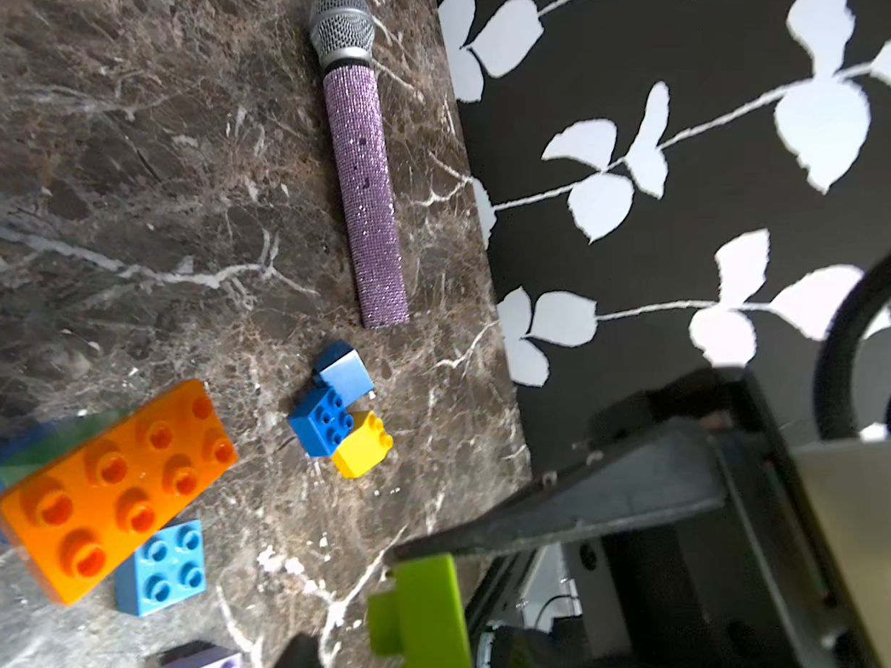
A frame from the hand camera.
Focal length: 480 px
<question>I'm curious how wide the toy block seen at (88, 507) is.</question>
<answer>Around 3.1 cm, I'd say.</answer>
